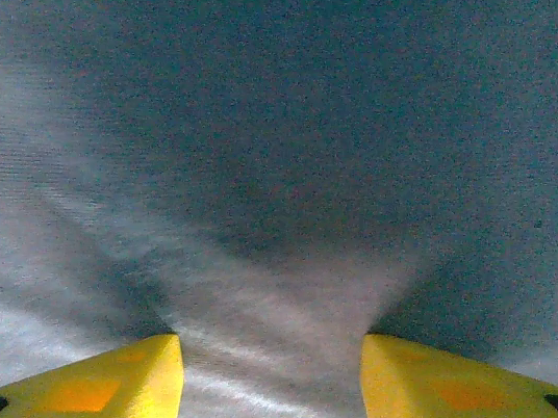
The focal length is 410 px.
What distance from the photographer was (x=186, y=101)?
0.208 ft

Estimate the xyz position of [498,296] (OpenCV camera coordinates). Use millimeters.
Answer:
(44, 18, 83)

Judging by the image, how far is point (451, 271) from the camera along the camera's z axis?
0.080 metres

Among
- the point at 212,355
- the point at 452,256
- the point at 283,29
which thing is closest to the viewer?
the point at 283,29

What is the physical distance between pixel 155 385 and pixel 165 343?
11mm

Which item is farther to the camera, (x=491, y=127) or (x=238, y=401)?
(x=238, y=401)

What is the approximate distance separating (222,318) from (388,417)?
0.039m

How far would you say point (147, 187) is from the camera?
2.86 inches

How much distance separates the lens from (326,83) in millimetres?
61

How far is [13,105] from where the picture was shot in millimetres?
65

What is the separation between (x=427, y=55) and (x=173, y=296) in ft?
0.220

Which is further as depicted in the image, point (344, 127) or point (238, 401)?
point (238, 401)

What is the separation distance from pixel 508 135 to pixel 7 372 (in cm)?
13.0

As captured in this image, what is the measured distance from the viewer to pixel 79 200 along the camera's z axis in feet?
0.245

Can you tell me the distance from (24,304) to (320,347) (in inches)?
2.71

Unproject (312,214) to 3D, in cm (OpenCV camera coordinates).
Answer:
(0.6, 0.1, 7.4)

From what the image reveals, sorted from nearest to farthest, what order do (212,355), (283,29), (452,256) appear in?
(283,29)
(452,256)
(212,355)

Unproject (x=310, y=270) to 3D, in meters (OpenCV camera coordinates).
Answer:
(0.006, 0.012, 0.082)

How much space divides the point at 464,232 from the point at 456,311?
2.1 centimetres

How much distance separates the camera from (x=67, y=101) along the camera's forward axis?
2.52 inches

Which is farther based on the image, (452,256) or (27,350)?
(27,350)

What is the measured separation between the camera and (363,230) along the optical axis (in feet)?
0.248

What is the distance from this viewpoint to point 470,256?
0.078 metres
